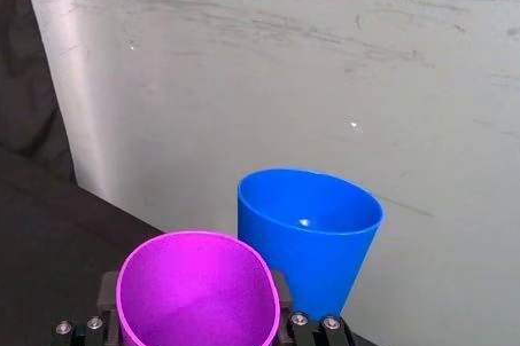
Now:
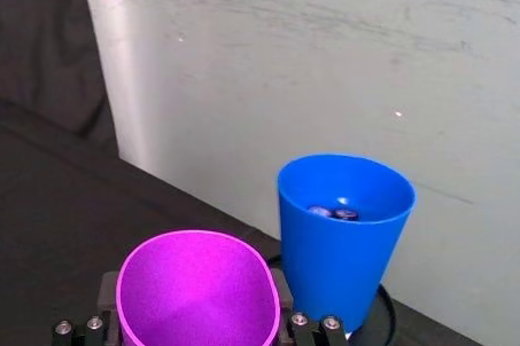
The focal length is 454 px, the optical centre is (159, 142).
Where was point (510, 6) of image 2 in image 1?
[459, 14]
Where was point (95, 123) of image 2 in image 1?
[46, 139]
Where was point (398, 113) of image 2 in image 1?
[354, 124]
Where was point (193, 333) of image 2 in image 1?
moved
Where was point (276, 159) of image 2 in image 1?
[232, 174]
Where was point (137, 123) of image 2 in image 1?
[92, 134]
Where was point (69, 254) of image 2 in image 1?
[0, 293]
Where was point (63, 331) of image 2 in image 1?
on the gripper
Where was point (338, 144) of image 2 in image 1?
[294, 156]
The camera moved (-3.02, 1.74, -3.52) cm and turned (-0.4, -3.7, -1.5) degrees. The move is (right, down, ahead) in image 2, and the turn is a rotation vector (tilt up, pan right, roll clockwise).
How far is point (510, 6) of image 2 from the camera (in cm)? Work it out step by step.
Match in image 1: (459, 14)
Lens distortion: small
Corrected for the turn = (459, 14) rotated by (0.4, 3.7, 1.5) degrees = (507, 13)
Shift in y = 13 - 6 = 7 px, too small to triangulate
Estimated depth ≈ 45.7 cm
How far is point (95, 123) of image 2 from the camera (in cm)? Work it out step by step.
Match in image 1: (46, 139)
Lens distortion: small
Corrected for the turn = (46, 139) rotated by (0.4, 3.7, 1.5) degrees = (77, 133)
Shift in x = 77 - 95 = -18 px
Pixels from centre = 77 - 159 = -82 px
Depth = (focal length · move right - pixels from centre · move ahead) / shift = (454 · (-3.02) - (-82) · (-3.52)) / (-18) = (-1371.08 - 288.64) / (-18) = -1659.72 / (-18) = 92.2 cm
